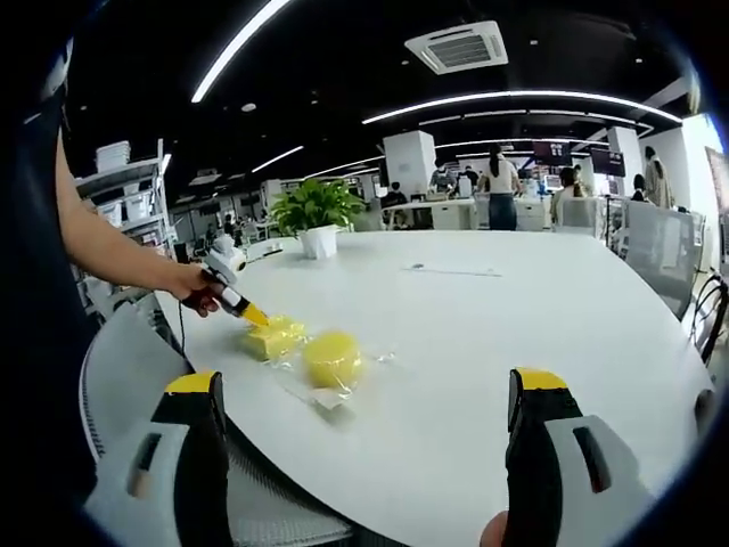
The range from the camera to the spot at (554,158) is 207 cm.
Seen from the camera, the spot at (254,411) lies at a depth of 23 cm.
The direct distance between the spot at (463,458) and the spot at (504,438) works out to 5 cm.
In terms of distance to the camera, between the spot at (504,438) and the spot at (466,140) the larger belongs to the spot at (466,140).
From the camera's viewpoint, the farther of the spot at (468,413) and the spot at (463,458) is the spot at (468,413).
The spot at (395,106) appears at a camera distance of 358 cm.
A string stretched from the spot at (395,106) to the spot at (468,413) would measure 460 cm.
